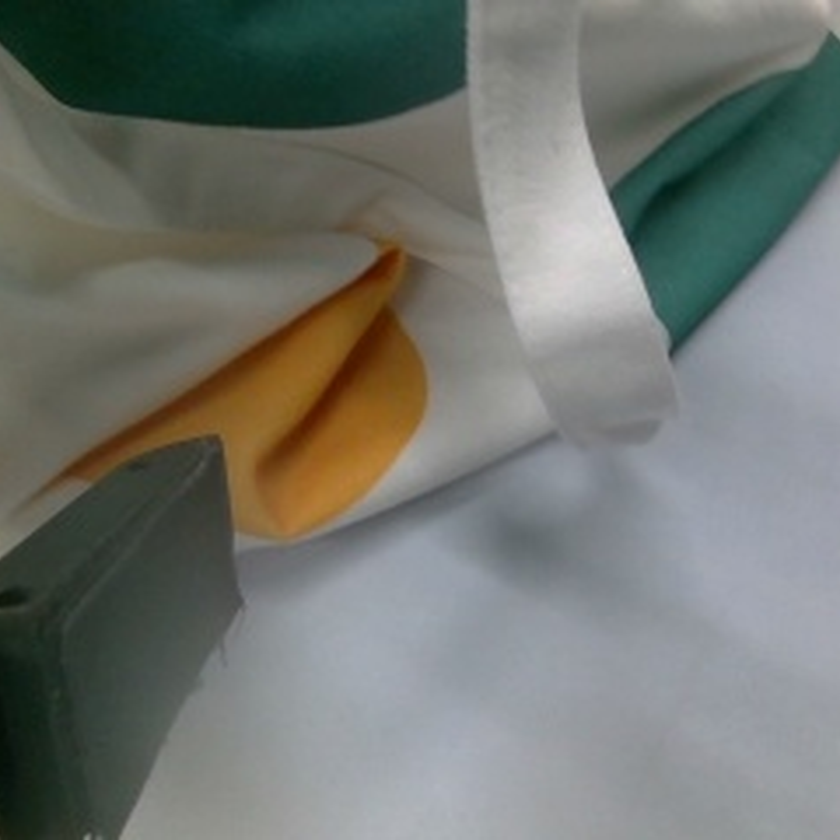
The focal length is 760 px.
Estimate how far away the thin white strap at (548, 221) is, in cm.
13.0
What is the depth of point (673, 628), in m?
0.172
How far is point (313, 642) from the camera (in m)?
0.178
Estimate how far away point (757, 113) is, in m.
0.226
